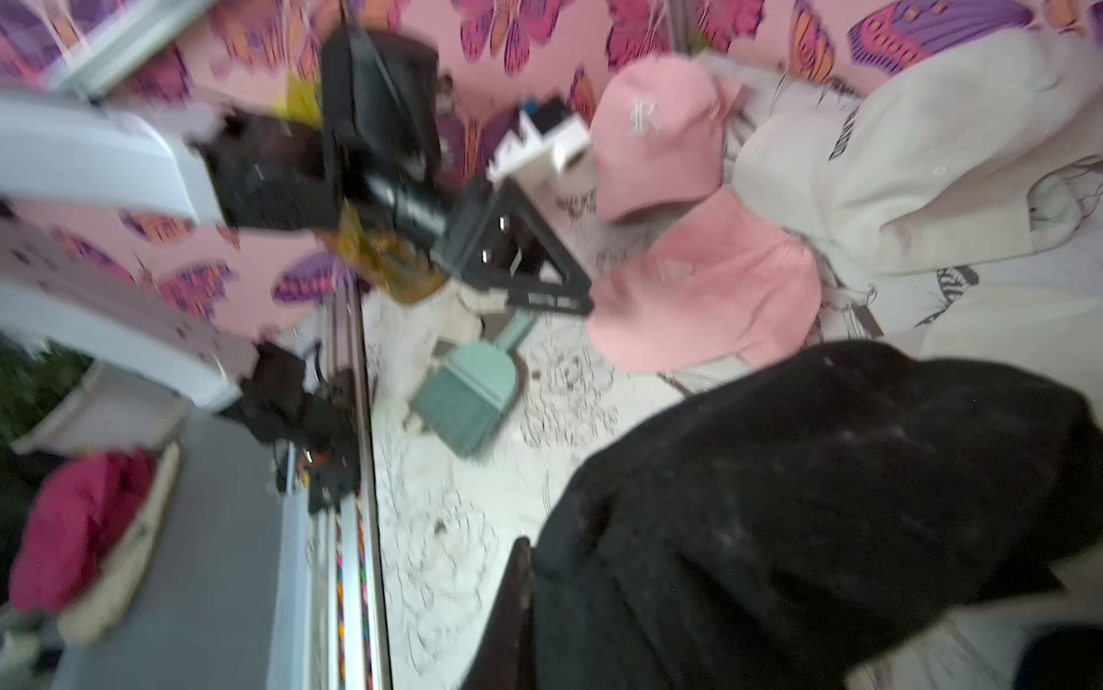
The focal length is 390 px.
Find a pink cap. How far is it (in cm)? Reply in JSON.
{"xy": [656, 127], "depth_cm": 47.6}
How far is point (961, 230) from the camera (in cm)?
32.1
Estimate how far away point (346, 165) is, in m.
0.27
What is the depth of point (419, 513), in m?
0.42
